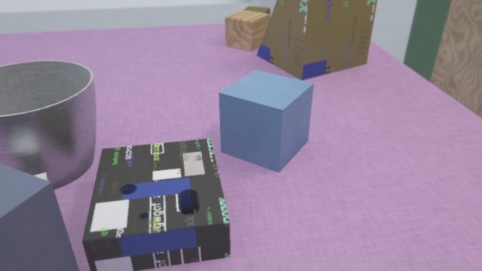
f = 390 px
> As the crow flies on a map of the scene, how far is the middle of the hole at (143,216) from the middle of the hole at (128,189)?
Approximately 0.022 meters.
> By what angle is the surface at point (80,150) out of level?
Approximately 78 deg.
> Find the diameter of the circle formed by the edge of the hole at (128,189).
Approximately 0.008 meters.
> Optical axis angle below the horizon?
Approximately 31 deg.
